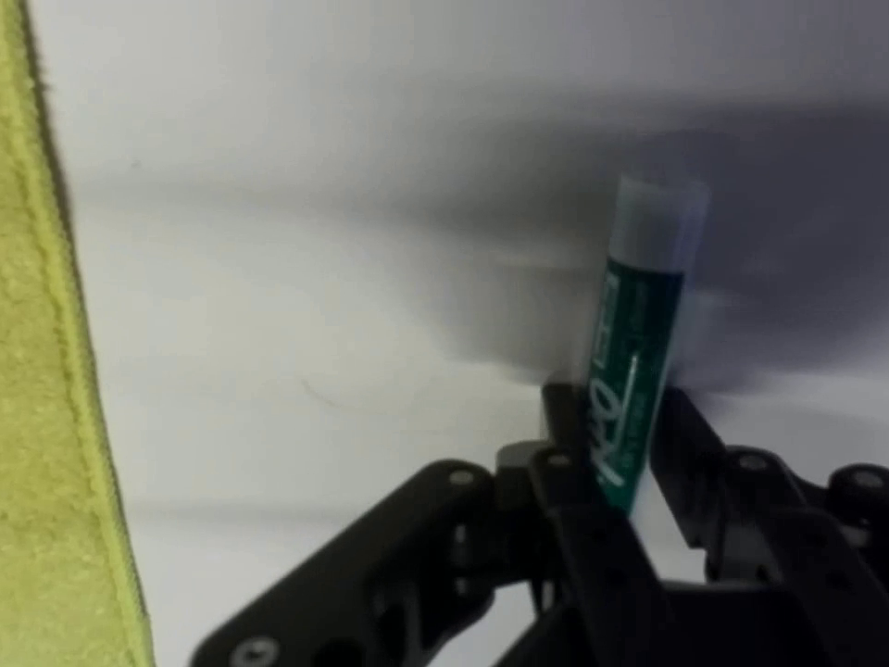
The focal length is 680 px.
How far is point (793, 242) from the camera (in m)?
0.159
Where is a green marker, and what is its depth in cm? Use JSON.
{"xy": [639, 346], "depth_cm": 15.1}
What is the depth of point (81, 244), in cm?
15.9
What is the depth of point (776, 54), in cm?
13.9
